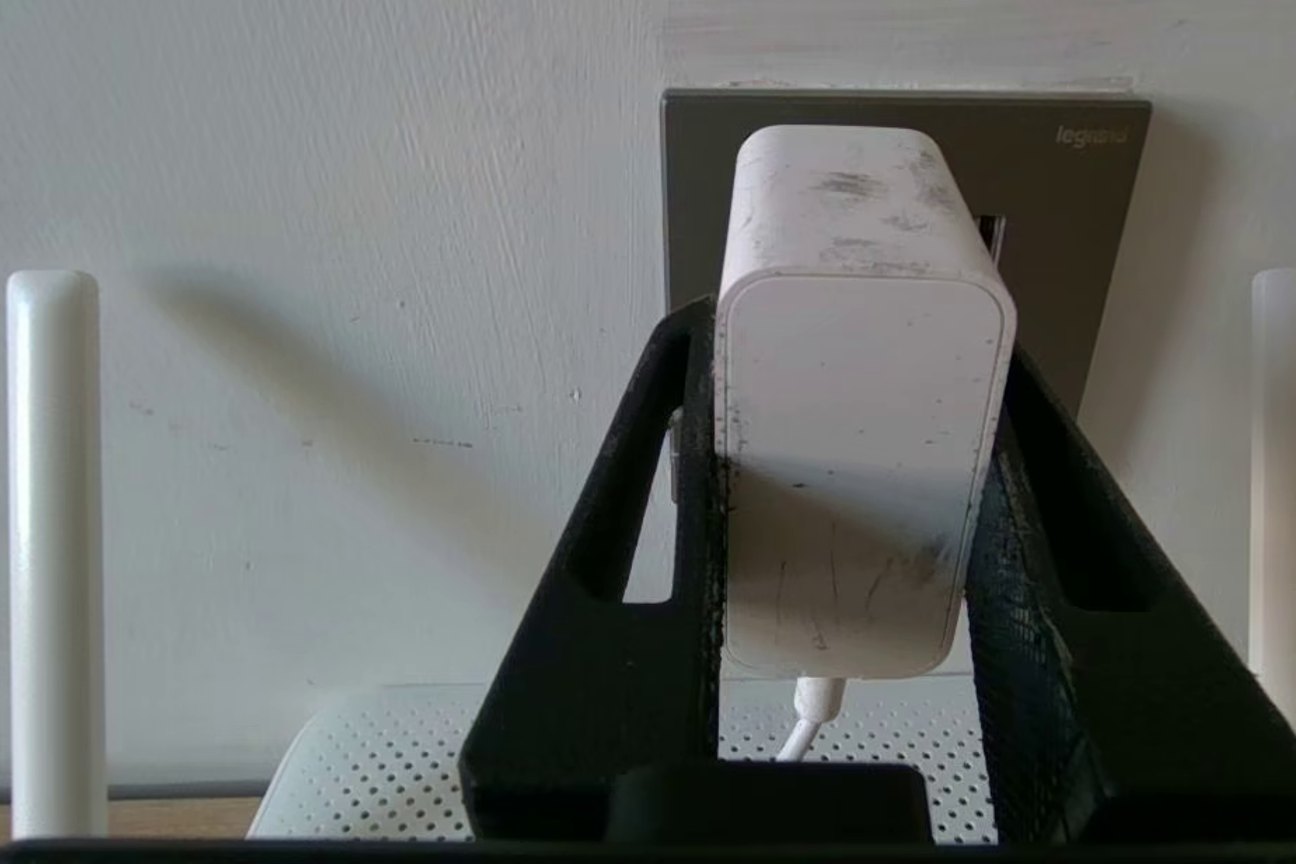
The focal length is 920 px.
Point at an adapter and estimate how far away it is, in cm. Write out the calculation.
Location: (858, 416)
Edges: (717, 396), (999, 409)
Size in pixels = sqrt((999 - 717)**2 + (409 - 396)**2) = 282 px
Actual size ~ 3.0 cm
Depth = focal length * actual size / size in pixels = 920 * 3.0 / 282 = 9.8 cm
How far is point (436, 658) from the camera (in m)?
0.237
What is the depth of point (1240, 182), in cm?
17.8
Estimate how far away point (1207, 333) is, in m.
0.193
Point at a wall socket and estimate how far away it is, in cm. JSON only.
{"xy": [1075, 234], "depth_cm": 17.5}
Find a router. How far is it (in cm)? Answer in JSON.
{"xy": [374, 766], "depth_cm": 22.7}
